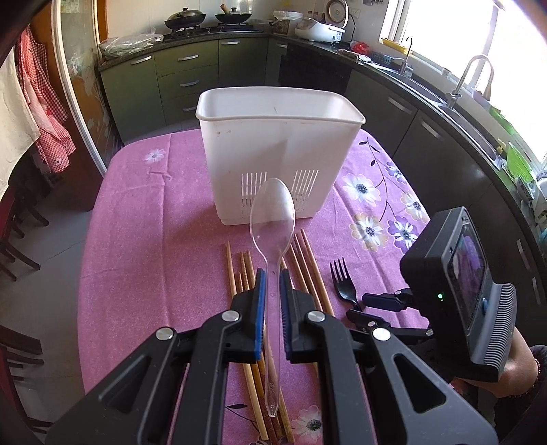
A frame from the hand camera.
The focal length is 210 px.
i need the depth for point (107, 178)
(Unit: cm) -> 29.6cm
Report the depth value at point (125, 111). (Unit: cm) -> 112.8cm
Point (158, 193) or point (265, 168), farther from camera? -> point (158, 193)
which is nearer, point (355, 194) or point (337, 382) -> point (337, 382)
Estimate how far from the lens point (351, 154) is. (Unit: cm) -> 38.4cm
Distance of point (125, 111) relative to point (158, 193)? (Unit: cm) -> 148.2cm
